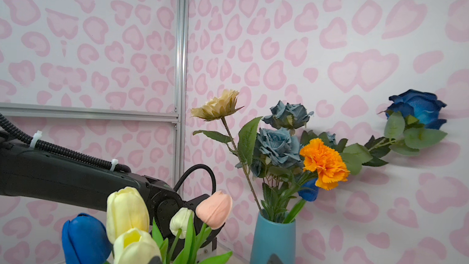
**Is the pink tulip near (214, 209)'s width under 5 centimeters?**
yes

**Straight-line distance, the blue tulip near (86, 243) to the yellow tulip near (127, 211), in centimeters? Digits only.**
3.9

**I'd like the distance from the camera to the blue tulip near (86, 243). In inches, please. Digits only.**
6.5

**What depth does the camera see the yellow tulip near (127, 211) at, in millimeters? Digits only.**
169

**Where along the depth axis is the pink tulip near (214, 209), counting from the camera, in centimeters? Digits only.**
24.5

